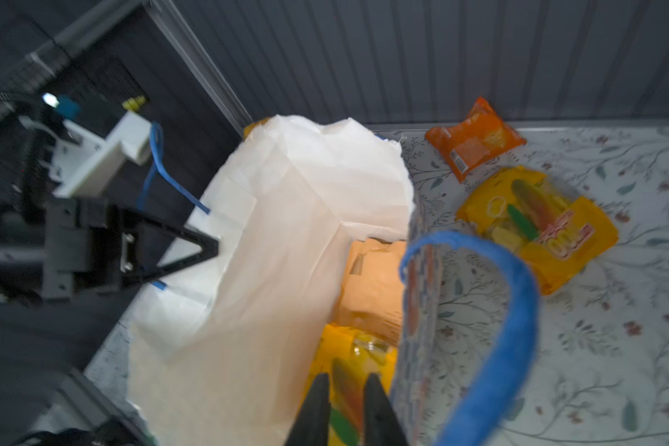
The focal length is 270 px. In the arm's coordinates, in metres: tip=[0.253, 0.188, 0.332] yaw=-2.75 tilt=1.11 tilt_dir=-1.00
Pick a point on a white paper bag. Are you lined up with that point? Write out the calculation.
White paper bag: at (311, 189)
Going straight down, the gripper lands at: (428, 423)
Gap right in the picture ≈ -0.078 m
Gap up in the picture ≈ 0.211 m
Picture right, in the arm's axes = (cos(yaw), sin(yaw)) = (cos(-2.75), sin(-2.75)) = (-0.924, -0.382)
Picture up, in the arm's axes = (-sin(yaw), cos(yaw)) = (0.382, -0.924)
Move = gap right × picture right + gap up × picture up = -0.078 × (-0.924, -0.382) + 0.211 × (0.382, -0.924) = (0.153, -0.165) m
Goal = tip + move = (0.253, 0.188) + (0.153, -0.165) = (0.406, 0.023) m
Distance to move = √(0.153² + (-0.165)²) = 0.225 m
Lined up (within 0.02 m)? 0.225 ≥ 0.02, so no
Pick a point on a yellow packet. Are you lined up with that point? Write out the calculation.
Yellow packet: at (557, 231)
Going straight down, the gripper lands at: (428, 423)
Gap right in the picture ≈ 0.205 m
Gap up in the picture ≈ 0.193 m
Picture right, in the arm's axes = (cos(yaw), sin(yaw)) = (cos(-2.75), sin(-2.75)) = (-0.924, -0.382)
Picture up, in the arm's axes = (-sin(yaw), cos(yaw)) = (0.382, -0.924)
Move = gap right × picture right + gap up × picture up = 0.205 × (-0.924, -0.382) + 0.193 × (0.382, -0.924) = (-0.116, -0.257) m
Goal = tip + move = (0.253, 0.188) + (-0.116, -0.257) = (0.137, -0.069) m
Distance to move = √((-0.116)² + (-0.257)²) = 0.282 m
Lined up (within 0.02 m)? 0.282 ≥ 0.02, so no
